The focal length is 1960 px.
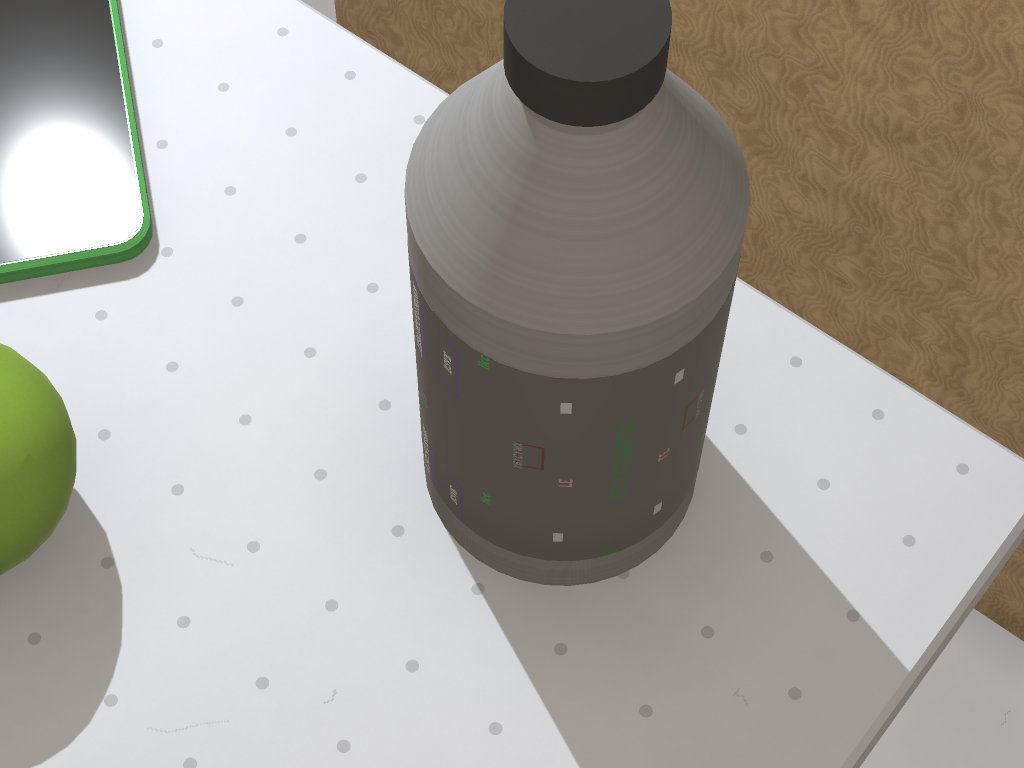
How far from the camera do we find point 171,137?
54.8 centimetres

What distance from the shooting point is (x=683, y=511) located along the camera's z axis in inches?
19.13

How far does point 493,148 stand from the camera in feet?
1.206

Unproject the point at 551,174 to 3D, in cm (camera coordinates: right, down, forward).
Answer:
(0.7, -3.9, 36.2)

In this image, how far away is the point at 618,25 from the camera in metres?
0.347

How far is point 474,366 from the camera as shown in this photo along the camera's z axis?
1.315 ft

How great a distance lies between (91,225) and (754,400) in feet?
0.598

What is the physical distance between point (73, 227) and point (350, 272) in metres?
0.075

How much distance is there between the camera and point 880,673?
1.547ft

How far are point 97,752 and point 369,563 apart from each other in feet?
0.259

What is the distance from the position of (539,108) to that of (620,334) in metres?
0.051

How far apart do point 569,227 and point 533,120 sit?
21mm

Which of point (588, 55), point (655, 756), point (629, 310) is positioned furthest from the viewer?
point (655, 756)

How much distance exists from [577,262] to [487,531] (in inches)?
4.52

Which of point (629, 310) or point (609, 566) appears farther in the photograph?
point (609, 566)

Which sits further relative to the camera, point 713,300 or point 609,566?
point 609,566

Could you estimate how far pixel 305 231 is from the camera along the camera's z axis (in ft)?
1.749

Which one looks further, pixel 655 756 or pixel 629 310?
pixel 655 756

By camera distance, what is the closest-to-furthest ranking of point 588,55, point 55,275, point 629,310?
point 588,55
point 629,310
point 55,275

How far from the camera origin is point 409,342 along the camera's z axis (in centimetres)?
51.6

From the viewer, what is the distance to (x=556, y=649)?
474 millimetres

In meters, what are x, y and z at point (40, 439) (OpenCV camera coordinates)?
(-0.109, 0.013, 0.452)

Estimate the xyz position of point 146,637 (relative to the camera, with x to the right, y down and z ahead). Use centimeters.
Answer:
(-8.9, 6.2, 47.5)
